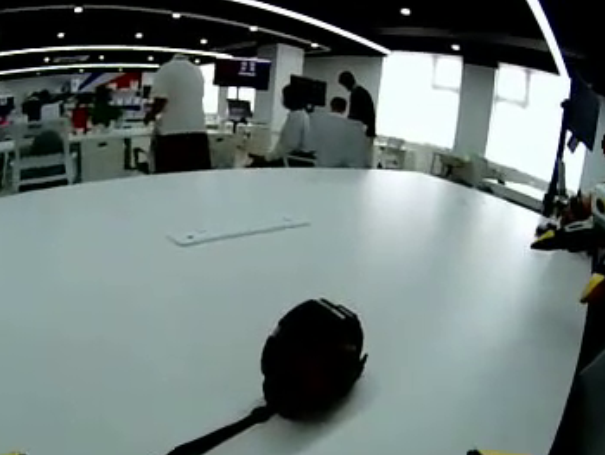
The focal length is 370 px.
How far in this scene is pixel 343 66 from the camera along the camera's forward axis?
6.77 m

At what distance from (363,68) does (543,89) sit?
3339mm

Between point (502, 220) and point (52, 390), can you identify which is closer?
point (52, 390)

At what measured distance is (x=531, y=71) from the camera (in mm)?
4323

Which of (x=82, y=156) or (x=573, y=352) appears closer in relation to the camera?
(x=573, y=352)

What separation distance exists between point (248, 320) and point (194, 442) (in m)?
0.18

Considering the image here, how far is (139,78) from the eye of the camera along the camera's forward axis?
563.8cm

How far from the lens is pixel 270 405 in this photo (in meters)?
0.27

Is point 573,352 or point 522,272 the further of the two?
point 522,272

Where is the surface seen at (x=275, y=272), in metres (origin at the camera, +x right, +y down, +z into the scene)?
(-0.039, 0.066, 0.533)

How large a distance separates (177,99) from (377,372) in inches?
112.34

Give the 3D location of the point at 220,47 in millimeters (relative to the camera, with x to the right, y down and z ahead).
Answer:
(-1541, -3683, 6665)

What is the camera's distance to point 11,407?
0.20 m

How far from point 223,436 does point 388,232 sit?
0.65 metres

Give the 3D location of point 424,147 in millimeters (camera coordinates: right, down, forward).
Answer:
(1906, -1277, 5450)

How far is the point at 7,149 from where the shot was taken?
2.37 metres

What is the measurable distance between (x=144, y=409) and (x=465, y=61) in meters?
6.30

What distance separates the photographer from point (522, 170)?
15.185ft

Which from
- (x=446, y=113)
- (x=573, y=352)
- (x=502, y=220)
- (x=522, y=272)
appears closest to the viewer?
(x=573, y=352)

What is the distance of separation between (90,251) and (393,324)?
46.5cm

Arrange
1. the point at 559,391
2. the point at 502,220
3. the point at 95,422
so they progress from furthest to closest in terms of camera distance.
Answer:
the point at 502,220, the point at 559,391, the point at 95,422

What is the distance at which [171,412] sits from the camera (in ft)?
0.82

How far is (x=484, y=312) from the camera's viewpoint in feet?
1.66
